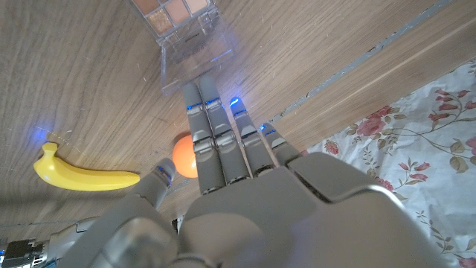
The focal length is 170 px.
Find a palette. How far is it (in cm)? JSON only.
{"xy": [186, 26], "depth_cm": 16.8}
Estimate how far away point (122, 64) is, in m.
0.186
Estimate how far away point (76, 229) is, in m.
0.334
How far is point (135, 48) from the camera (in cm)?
17.7
